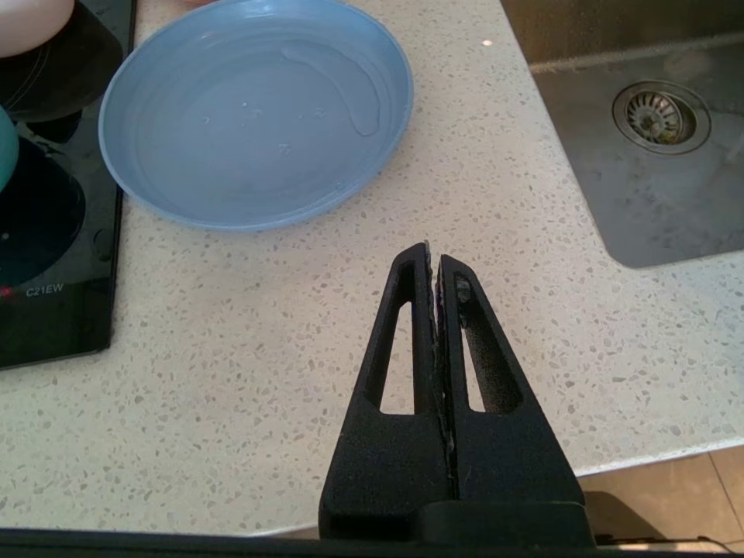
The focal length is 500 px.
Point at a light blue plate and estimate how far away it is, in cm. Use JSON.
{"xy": [259, 99], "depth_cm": 36.3}
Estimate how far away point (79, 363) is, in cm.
28.2
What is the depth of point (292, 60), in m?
0.376
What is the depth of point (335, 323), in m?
0.284
